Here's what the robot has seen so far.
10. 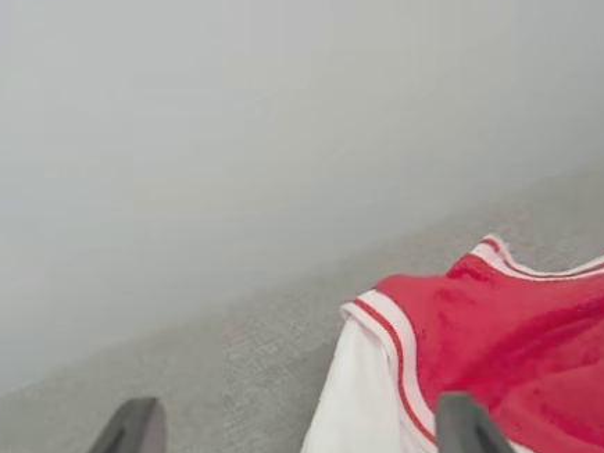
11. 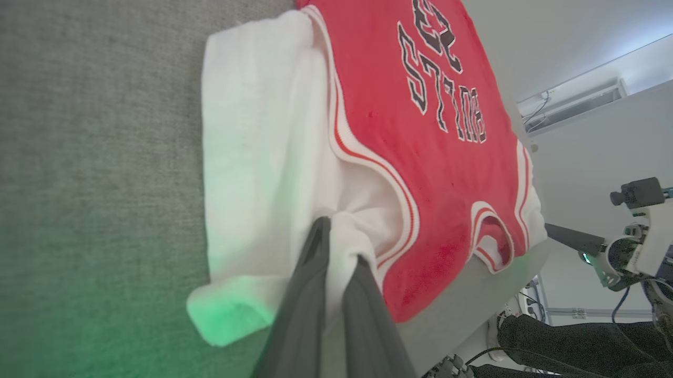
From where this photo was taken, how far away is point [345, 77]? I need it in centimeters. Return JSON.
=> {"value_cm": 14.6}
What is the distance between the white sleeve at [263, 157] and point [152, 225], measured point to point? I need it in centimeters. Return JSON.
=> {"value_cm": 4.3}
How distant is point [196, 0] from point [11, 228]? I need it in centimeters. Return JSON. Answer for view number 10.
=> {"value_cm": 18.8}
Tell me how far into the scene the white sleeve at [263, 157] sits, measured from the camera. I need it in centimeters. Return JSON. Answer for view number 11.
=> {"value_cm": 9.8}
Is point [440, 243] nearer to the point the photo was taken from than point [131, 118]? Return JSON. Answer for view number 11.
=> {"value": false}
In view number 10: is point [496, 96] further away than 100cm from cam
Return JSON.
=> {"value": false}
